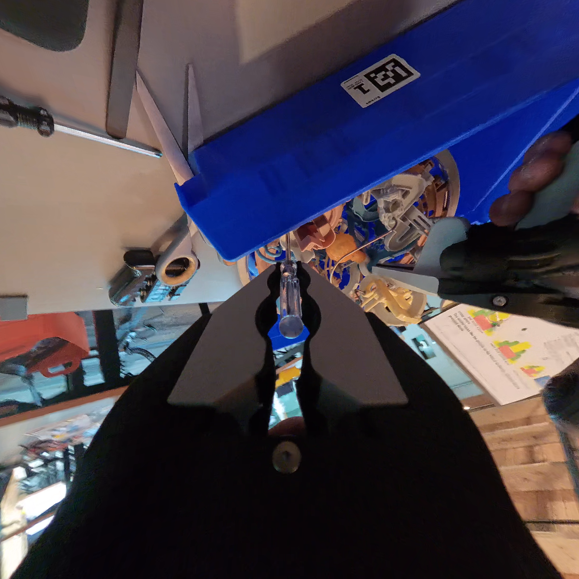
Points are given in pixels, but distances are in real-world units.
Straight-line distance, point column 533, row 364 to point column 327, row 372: 52.9 cm.
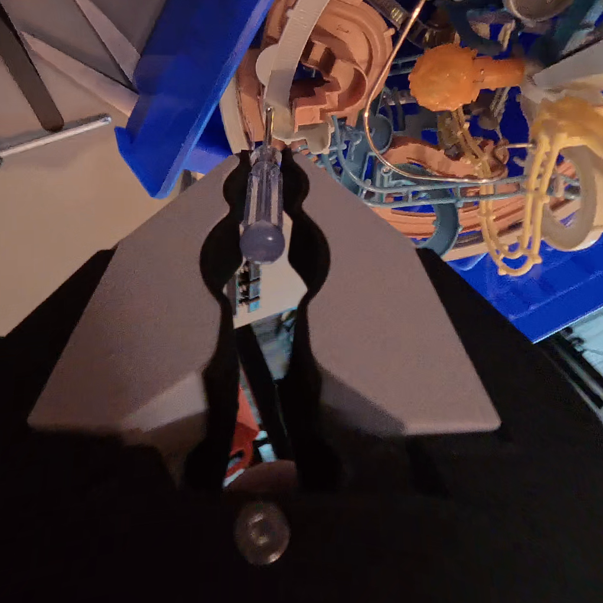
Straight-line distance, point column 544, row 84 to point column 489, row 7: 4.2 cm.
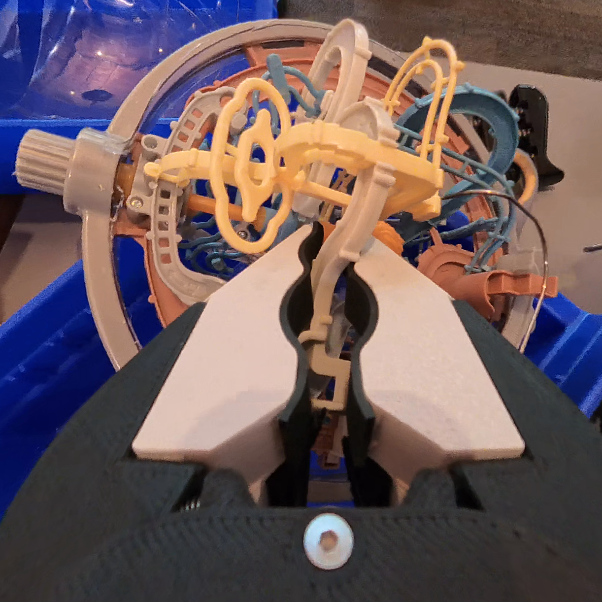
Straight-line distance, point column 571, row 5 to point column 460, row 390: 182.1 cm.
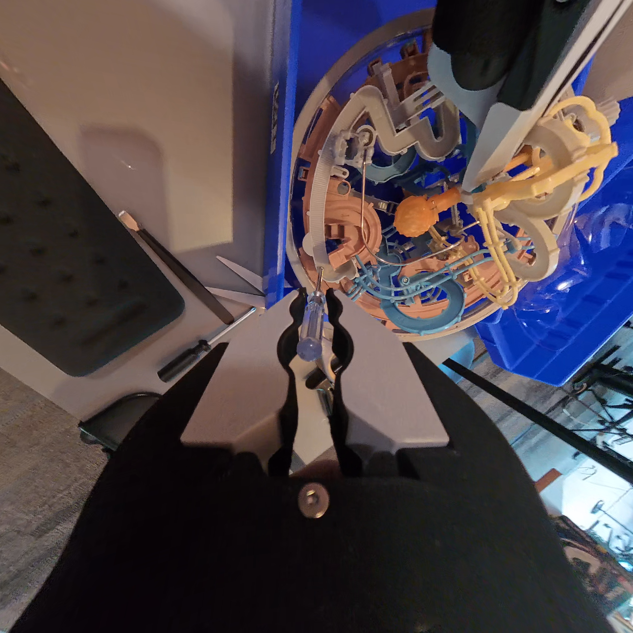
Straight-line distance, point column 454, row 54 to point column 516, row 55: 2.1 cm.
